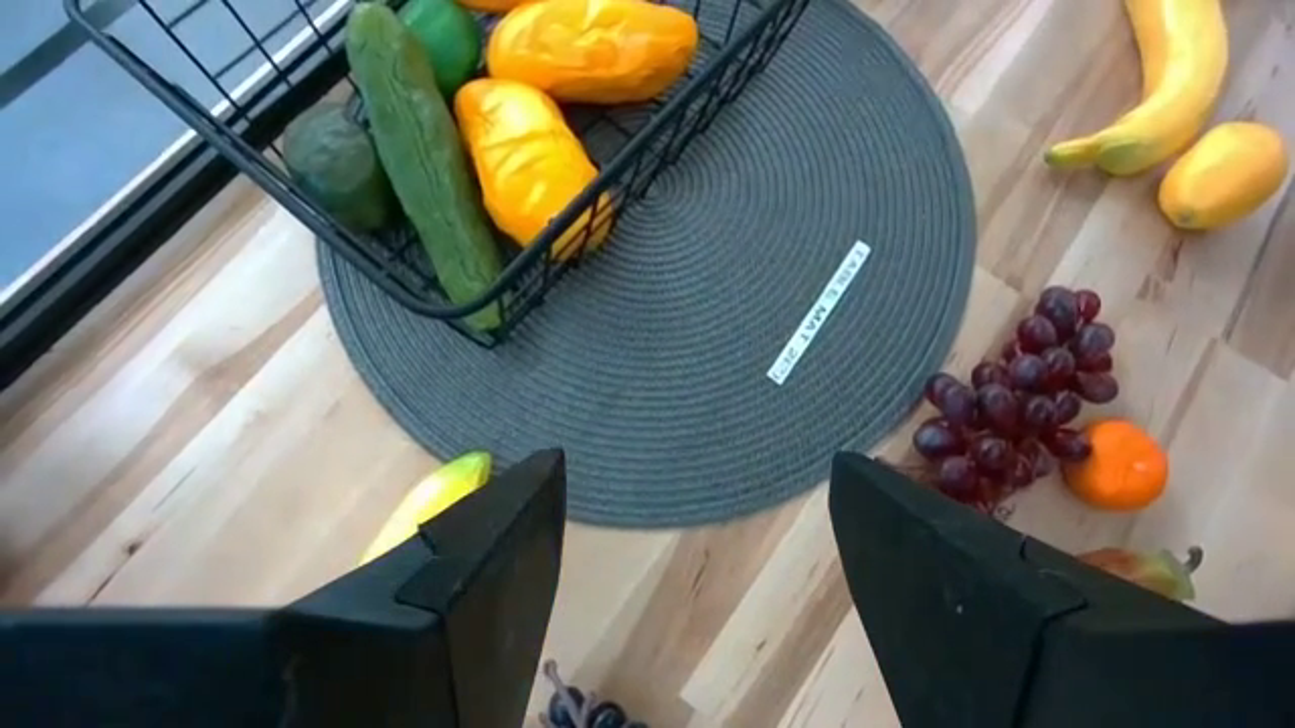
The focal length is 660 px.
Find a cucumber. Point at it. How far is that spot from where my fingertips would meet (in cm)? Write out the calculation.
Where the fingertips would meet: pixel (712, 484), depth ≈ 11.0 cm
Cucumber: pixel (423, 148), depth ≈ 32.0 cm
Ahead = object depth - fingertip depth = 32.0 - 11.0 = 21.0 cm
Right of the fingertips ≈ -12.2 cm
Down from the fingertips ≈ -12.7 cm
Straight-line distance = √(ahead² + right² + down²) = √(21.0² + (-12.2)² + (-12.7)²) = 27.4 cm
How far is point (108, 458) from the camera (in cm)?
32.3
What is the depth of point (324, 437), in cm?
32.9
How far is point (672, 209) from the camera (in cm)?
37.0
